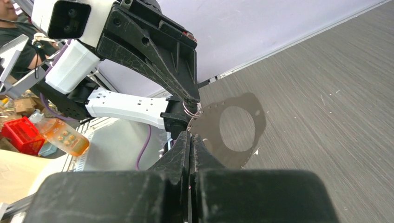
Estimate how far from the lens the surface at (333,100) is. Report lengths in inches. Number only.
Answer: 18.4
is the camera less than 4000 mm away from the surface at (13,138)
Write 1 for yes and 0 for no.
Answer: 1
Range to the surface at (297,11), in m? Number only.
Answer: 0.668
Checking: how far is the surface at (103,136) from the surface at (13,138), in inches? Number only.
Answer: 93.2
